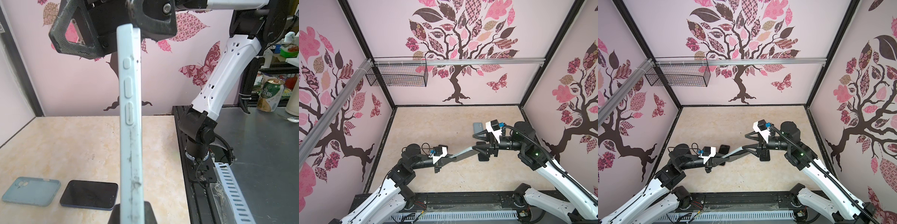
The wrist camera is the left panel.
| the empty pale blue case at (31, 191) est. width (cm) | 8 |
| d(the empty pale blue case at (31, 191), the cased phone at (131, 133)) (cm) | 51 |
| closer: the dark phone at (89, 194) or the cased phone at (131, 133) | cased phone |
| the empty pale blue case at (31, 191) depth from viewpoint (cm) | 46 |
